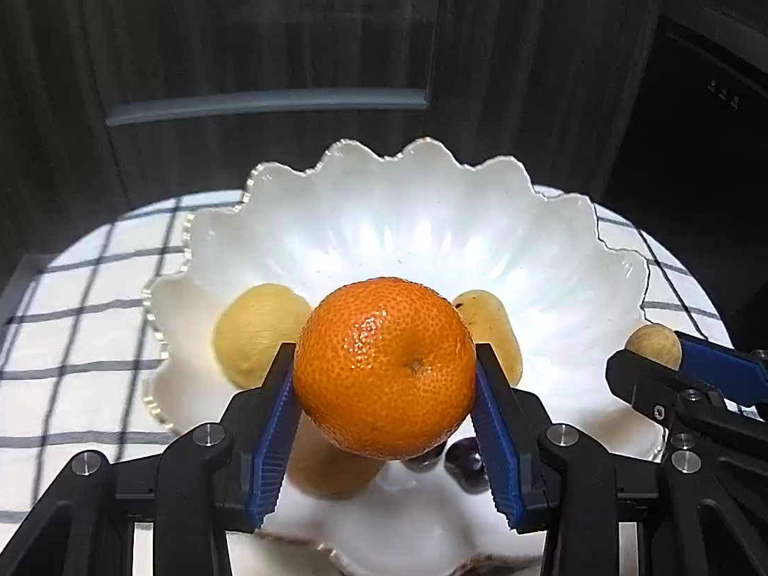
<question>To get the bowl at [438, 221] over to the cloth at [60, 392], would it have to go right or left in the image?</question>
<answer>Left</answer>
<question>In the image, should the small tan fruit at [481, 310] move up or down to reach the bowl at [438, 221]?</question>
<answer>Up</answer>
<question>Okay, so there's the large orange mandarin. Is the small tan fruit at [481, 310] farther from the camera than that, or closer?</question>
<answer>Farther</answer>
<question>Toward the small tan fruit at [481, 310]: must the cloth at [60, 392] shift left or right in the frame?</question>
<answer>Right</answer>
